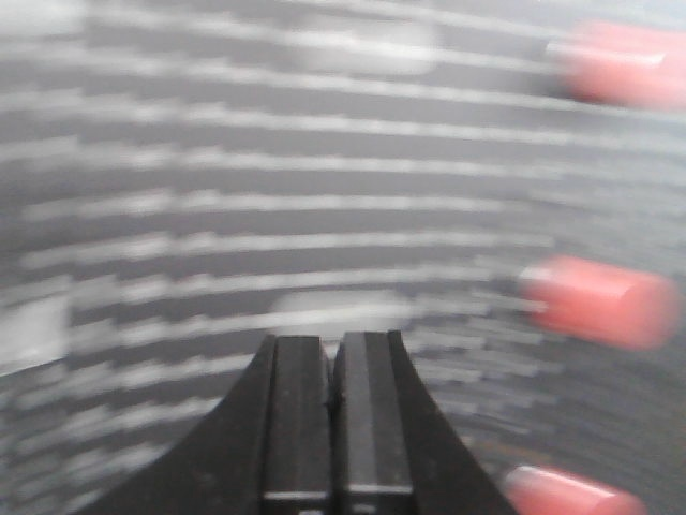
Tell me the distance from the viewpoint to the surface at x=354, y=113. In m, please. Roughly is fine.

about 0.21 meters

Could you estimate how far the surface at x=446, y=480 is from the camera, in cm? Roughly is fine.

about 7 centimeters

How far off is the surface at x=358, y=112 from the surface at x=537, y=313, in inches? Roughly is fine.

about 5 inches

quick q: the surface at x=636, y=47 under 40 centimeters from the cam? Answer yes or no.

yes

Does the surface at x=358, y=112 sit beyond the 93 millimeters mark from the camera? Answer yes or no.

yes

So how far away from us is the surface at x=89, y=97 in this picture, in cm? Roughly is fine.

about 16 centimeters

